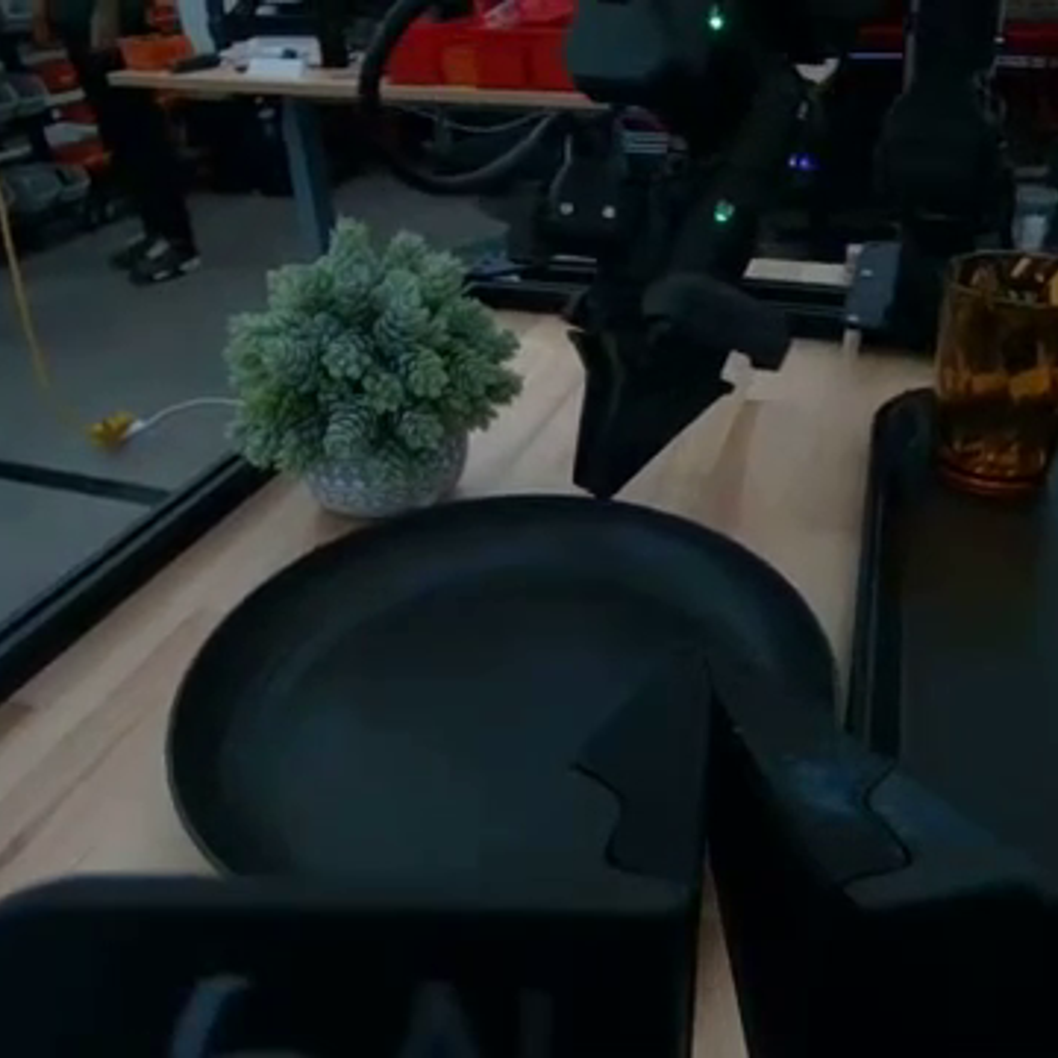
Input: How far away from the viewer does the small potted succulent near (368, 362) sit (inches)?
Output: Measured from the camera, the small potted succulent near (368, 362) is 17.2 in away.
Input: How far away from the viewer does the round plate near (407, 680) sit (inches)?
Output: Measured from the camera, the round plate near (407, 680) is 15.7 in away.
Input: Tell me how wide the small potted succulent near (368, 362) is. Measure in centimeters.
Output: The small potted succulent near (368, 362) has a width of 11.0 cm.
